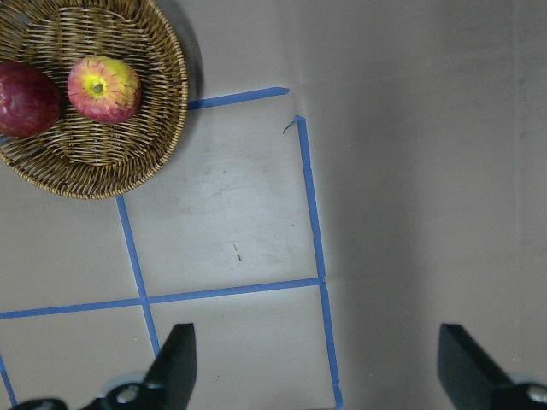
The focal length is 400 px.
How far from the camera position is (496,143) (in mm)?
446

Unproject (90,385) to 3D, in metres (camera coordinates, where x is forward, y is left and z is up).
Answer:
(0.556, 0.261, -0.252)

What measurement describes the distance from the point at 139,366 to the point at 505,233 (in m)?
0.501

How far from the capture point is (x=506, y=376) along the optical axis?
0.112 m

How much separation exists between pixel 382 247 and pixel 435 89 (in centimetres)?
19.1

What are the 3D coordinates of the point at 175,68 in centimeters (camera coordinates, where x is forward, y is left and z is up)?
(42.4, 10.7, 14.7)

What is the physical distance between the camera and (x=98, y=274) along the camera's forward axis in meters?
0.516

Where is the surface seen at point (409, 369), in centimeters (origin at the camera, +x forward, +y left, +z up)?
(51.7, -17.5, -21.3)

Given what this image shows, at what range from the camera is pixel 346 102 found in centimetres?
44.8

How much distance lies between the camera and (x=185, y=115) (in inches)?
16.70

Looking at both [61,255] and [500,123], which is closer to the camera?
[500,123]

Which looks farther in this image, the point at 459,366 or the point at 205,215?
the point at 205,215

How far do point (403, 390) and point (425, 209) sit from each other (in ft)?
0.811

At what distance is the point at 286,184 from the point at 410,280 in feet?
0.638

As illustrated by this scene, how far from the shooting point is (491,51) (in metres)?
0.425

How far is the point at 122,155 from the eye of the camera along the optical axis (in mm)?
473

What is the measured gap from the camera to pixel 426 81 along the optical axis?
1.433 feet

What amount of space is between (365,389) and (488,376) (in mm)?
466

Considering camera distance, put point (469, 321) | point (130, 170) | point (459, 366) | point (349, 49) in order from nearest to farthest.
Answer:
point (459, 366) < point (349, 49) < point (130, 170) < point (469, 321)

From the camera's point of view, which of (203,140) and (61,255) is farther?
(61,255)

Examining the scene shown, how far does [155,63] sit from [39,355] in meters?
0.430

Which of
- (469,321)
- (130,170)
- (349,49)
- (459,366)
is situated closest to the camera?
(459,366)

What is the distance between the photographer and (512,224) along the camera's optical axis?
1.527ft
